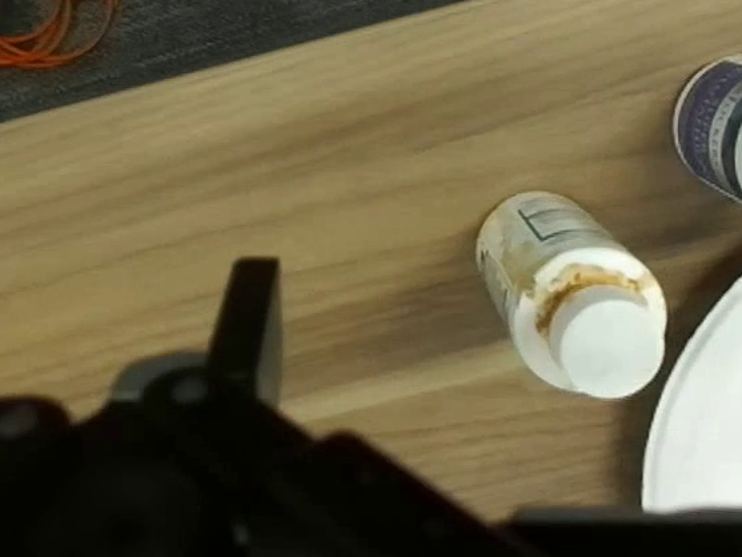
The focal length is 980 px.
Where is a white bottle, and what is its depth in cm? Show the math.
Position in the image: (578, 297)
Opposite edges: (518, 348), (620, 246)
Size in pixels = sqrt((620 - 518)^2 + (348 - 246)^2) = 144 px
True size ≈ 3.9 cm
Depth = focal length * true size / size in pixels = 980 * 3.9 / 144 = 26.5 cm
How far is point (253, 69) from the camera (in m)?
0.329
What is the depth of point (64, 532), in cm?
10.4
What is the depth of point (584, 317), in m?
0.245
